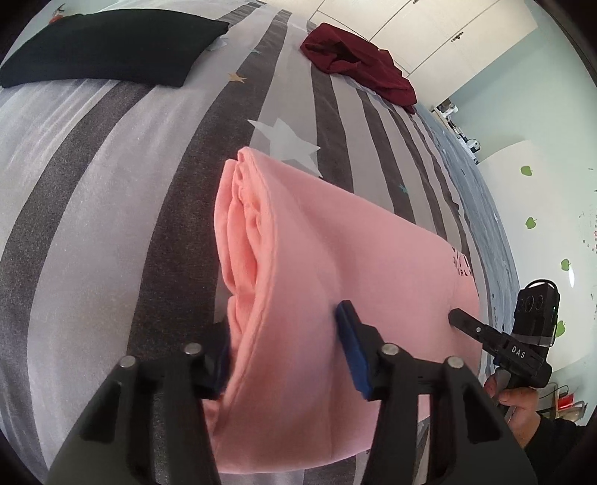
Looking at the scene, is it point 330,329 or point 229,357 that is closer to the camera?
point 229,357

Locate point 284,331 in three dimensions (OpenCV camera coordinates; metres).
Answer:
(-0.003, 0.033, 0.082)

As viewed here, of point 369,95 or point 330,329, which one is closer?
point 330,329

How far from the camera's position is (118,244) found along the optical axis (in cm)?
9.2

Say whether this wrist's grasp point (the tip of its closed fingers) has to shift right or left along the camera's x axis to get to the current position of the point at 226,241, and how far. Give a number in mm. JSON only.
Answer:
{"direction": "left", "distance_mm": 33}

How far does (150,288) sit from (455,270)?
0.280m

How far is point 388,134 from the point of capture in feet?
1.076

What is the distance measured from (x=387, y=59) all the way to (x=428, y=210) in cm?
54.7

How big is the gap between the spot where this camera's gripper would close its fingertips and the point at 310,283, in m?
0.036

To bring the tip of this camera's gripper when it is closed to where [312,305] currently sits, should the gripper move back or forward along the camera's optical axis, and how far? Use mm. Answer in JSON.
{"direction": "back", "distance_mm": 34}

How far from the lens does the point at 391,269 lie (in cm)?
15.3

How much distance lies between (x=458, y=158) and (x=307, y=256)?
37.31 inches

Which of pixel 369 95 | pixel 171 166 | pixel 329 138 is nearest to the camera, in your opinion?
pixel 171 166

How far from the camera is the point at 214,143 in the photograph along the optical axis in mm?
142

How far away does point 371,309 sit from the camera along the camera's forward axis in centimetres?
13.4

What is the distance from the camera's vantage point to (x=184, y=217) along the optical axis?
115mm

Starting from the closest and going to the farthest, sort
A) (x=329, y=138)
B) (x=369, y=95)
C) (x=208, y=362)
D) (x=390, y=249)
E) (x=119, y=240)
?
1. (x=208, y=362)
2. (x=119, y=240)
3. (x=390, y=249)
4. (x=329, y=138)
5. (x=369, y=95)

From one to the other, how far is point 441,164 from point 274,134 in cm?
47.9

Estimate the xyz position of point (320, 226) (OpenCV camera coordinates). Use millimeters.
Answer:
(15, -10, 129)

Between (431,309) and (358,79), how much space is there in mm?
462

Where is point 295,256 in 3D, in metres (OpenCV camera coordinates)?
(0.001, 0.005, 0.098)

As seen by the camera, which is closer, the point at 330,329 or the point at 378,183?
the point at 330,329

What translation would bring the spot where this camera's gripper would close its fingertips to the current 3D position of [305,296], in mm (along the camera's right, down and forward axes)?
(5, -13, -36)

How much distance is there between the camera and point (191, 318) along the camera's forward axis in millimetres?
99

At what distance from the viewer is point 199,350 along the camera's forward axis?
0.069 metres

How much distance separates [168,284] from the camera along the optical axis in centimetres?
9.9

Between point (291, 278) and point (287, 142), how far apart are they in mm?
133
